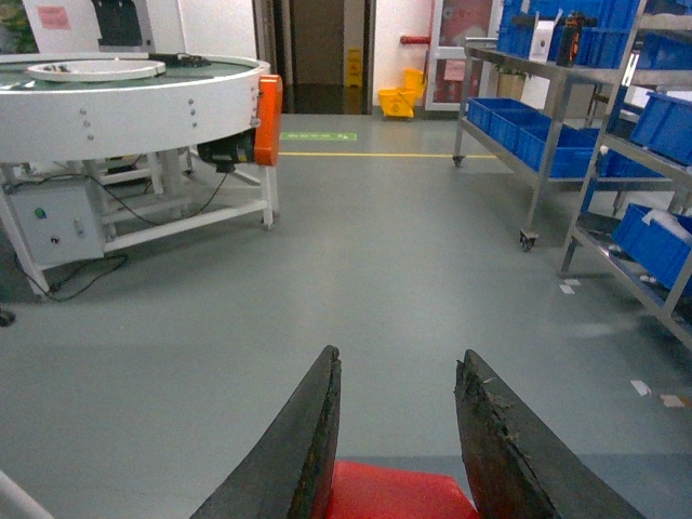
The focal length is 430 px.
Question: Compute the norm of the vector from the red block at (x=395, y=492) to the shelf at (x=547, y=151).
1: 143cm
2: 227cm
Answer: 2

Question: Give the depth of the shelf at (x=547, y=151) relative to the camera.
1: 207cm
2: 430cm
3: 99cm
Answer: 1

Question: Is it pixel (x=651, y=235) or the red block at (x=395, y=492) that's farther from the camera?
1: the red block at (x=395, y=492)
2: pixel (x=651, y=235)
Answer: 2

